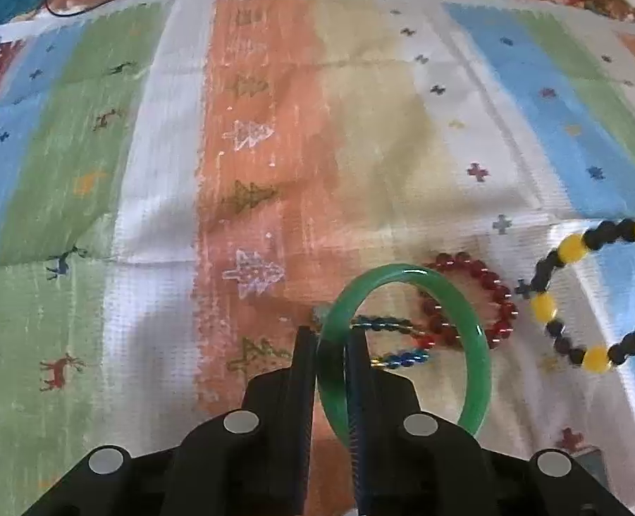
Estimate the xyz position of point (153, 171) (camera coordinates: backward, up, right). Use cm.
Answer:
(-32.9, 6.9, -13.3)

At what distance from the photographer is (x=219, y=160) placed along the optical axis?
339mm

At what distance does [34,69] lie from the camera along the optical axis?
1.361ft

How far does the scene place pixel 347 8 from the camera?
48.0 cm

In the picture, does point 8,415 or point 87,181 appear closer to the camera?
point 8,415

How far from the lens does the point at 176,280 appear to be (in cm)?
28.3

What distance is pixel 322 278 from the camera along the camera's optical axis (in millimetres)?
291

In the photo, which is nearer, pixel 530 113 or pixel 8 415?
pixel 8 415

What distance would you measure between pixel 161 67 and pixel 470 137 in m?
0.317

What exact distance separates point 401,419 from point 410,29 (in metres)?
0.497

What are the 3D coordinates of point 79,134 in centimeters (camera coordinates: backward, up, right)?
(-35.0, 11.2, -22.4)

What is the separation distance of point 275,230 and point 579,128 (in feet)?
1.110

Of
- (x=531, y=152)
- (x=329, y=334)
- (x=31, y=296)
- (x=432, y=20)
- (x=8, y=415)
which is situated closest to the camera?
(x=329, y=334)

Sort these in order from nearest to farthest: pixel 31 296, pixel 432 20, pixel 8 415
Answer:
pixel 8 415 < pixel 31 296 < pixel 432 20

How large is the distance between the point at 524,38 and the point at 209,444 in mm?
602

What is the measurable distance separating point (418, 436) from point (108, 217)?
29.6 cm

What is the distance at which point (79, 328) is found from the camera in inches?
10.13

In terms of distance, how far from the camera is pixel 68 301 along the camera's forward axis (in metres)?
0.265

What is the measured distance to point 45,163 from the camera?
1.090ft

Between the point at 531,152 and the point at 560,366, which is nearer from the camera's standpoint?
the point at 560,366

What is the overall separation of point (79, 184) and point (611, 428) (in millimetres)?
443

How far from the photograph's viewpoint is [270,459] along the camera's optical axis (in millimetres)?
74

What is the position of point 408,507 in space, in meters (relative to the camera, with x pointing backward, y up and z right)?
(-0.067, -0.045, 0.016)
